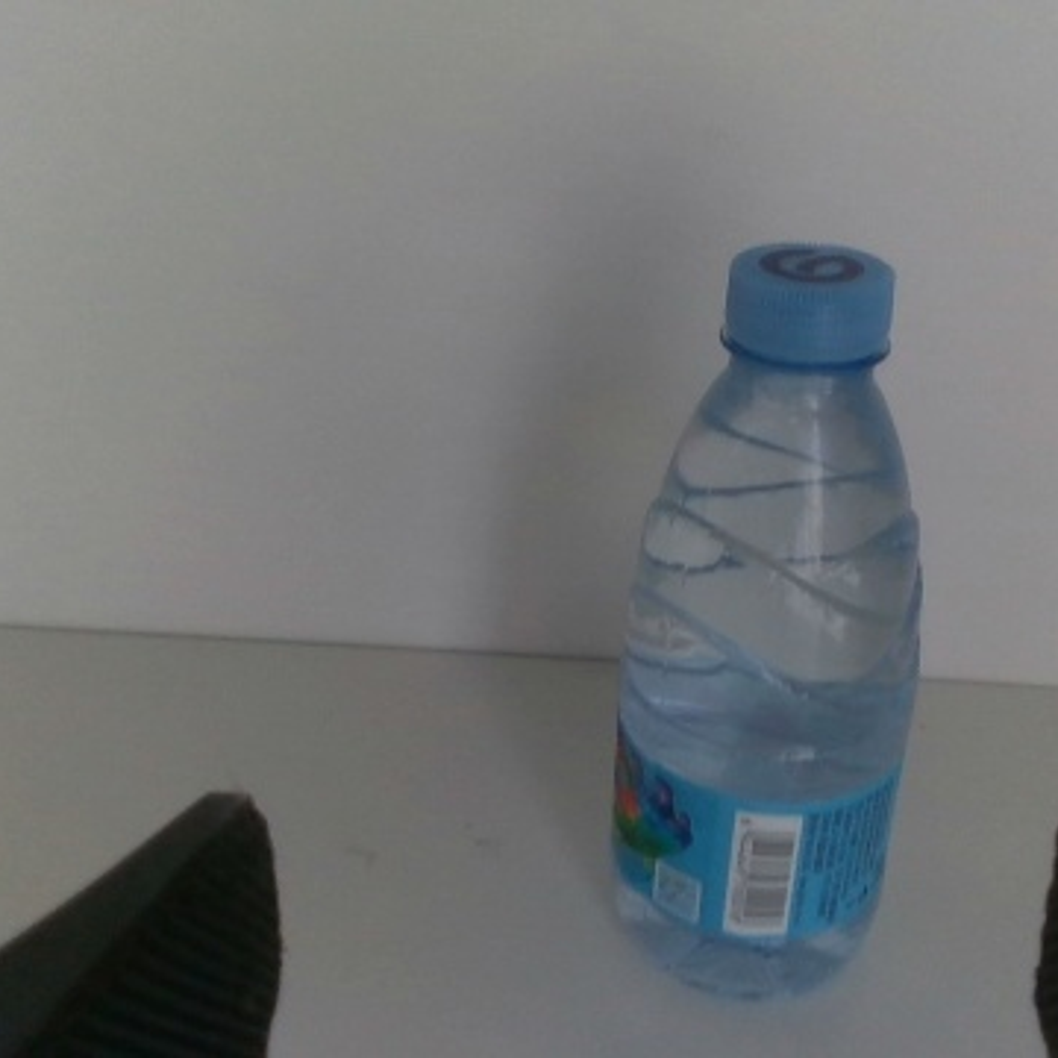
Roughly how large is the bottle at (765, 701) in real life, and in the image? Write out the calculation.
Real size ≈ 17.1 cm
Opposite edges: (728, 991), (825, 245)
Size in the image = √((825 − 728)² + (991 − 245)²) = 752 px
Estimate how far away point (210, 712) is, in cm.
40.3
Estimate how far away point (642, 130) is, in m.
0.355
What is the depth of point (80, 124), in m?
0.358
